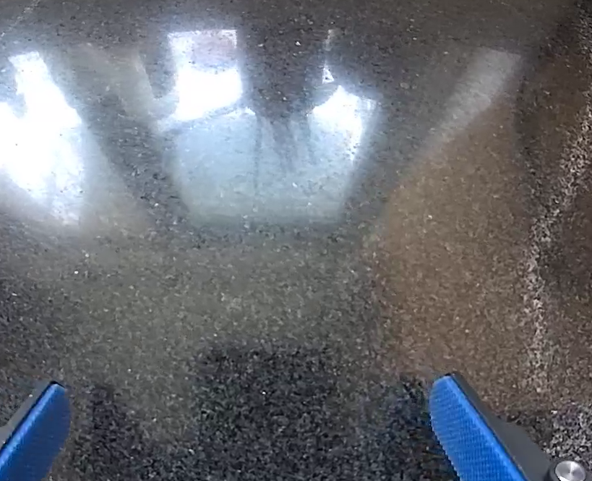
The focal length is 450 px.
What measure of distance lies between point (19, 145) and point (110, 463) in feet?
0.388

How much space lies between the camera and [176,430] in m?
0.114

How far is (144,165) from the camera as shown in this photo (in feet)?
0.458

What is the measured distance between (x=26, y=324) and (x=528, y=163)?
0.182 m

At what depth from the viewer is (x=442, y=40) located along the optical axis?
0.535 ft

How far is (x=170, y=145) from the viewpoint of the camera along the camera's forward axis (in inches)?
5.60

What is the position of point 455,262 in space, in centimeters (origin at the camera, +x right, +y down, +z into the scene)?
(5.0, 0.6, 13.4)

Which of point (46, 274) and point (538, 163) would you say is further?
point (538, 163)

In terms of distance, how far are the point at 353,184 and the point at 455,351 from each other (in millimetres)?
61

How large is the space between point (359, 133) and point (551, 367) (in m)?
0.101

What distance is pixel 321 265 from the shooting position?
132mm

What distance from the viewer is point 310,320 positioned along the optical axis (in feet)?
0.414

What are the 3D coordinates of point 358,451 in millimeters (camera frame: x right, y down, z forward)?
(19, 59, 115)

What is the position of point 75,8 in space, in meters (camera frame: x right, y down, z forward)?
(-0.097, -0.108, 0.164)

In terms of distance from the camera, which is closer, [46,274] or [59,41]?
[46,274]

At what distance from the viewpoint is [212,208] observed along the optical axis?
0.136m

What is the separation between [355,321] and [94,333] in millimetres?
78

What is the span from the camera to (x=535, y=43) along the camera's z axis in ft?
0.551

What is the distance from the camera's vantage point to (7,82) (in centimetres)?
15.1

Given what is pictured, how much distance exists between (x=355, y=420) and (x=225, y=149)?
9.3 centimetres
